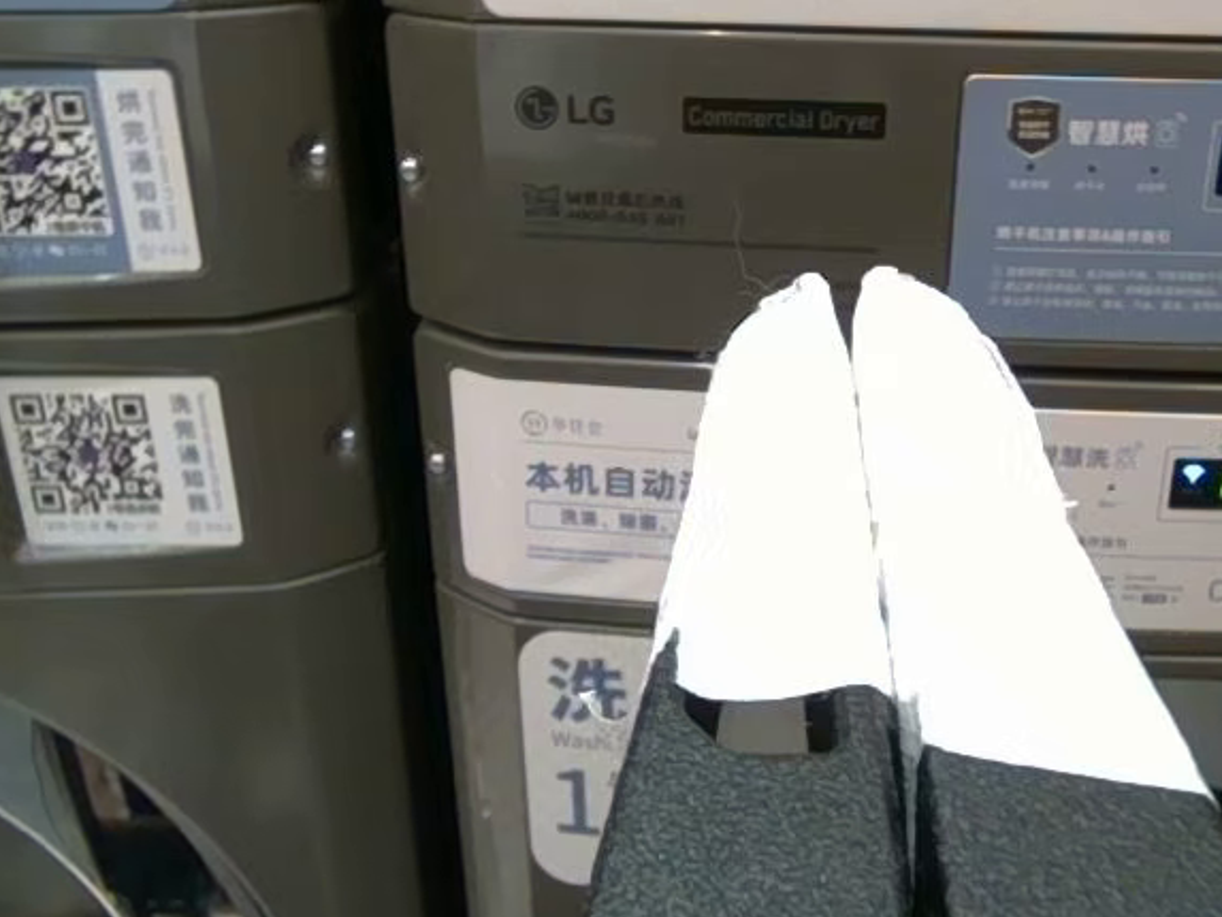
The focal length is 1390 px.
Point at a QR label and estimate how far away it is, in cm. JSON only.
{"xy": [116, 442], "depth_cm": 61.8}
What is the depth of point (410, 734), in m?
0.725
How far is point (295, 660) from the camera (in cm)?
67.2
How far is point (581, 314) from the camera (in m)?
0.566
